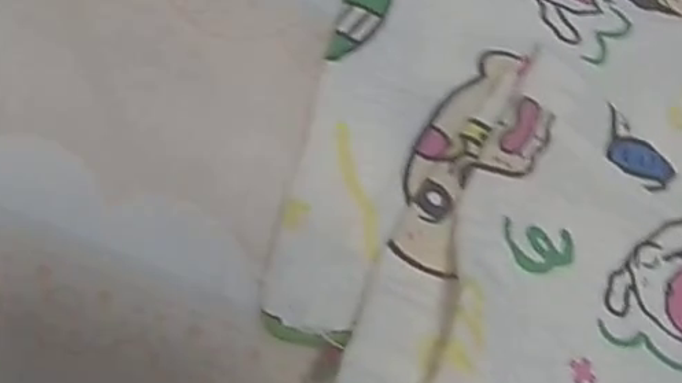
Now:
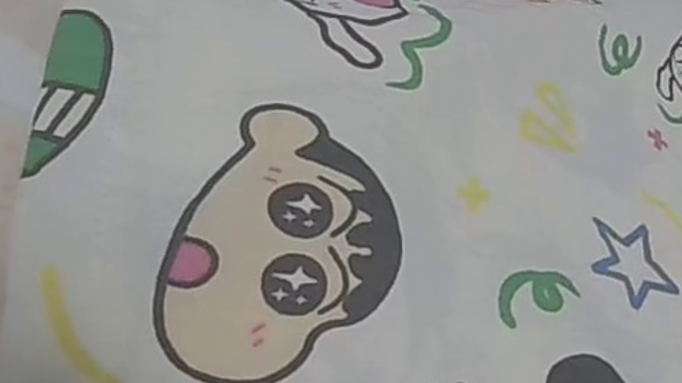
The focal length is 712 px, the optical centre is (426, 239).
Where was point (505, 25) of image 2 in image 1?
[669, 36]
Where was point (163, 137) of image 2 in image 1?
[426, 56]
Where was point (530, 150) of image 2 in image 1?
[673, 133]
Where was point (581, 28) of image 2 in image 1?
out of view
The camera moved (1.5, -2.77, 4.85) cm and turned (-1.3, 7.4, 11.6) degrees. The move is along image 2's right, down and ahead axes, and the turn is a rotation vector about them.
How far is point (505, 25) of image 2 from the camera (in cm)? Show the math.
Match in image 1: (669, 36)
Lens distortion: too large to triangulate
Depth ≈ 18.0 cm
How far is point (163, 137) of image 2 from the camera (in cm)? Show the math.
Match in image 1: (426, 56)
Lens distortion: too large to triangulate
Depth ≈ 12.1 cm
